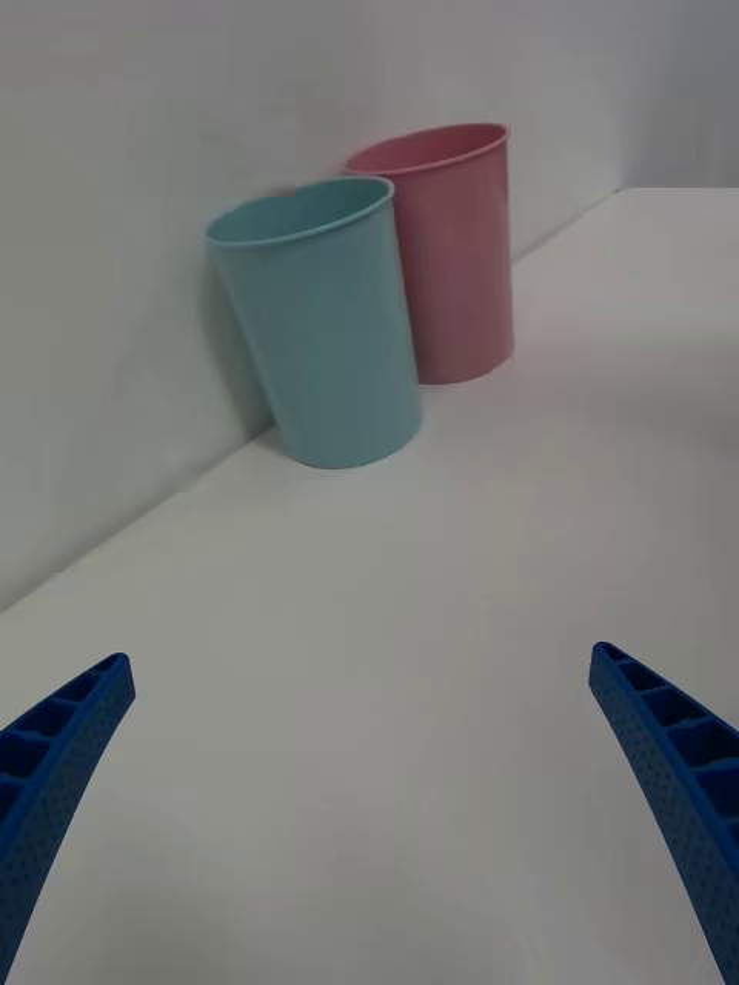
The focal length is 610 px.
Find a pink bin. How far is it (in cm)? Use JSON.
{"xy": [447, 254], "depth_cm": 57.7}
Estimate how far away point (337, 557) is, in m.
0.50
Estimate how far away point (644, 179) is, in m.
1.06
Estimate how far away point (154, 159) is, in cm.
50.1
